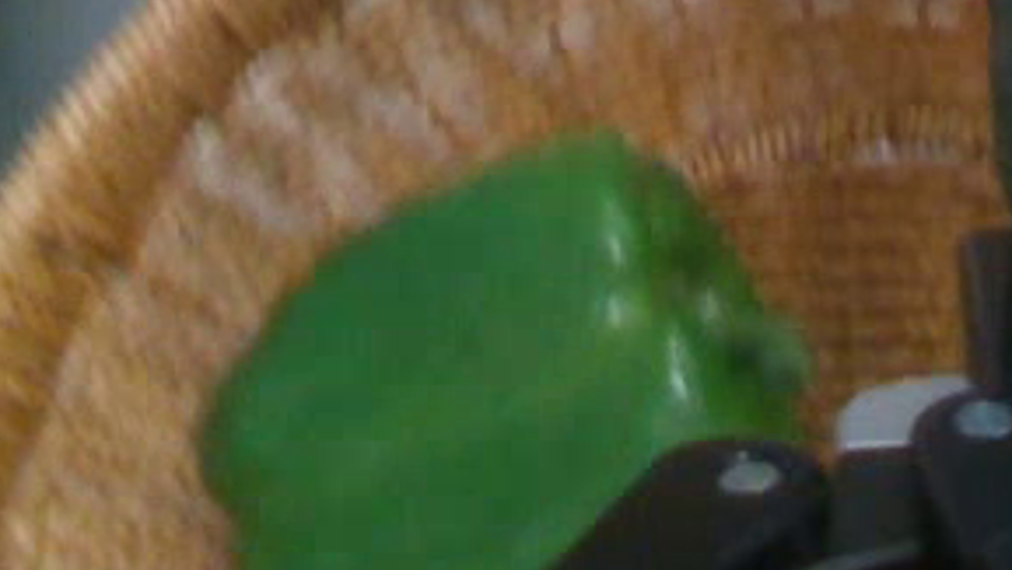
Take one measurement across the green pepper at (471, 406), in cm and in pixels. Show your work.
Physical size ≈ 8.6 cm
Opposite edges: (238, 564), (722, 237)
Size in the image = √((722 − 238)² + (564 − 237)²) = 584 px
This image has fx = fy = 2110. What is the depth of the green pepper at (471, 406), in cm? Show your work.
Distance = focal length × physical size / size in the image = 2110 × 8.6 / 584 = 31.1 cm
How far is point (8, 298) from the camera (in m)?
0.325
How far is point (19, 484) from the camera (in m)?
0.327
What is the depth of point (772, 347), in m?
0.320
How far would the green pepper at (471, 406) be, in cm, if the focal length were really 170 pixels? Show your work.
Distance = focal length × physical size / size in the image = 170 × 8.6 / 584 = 2.5 cm
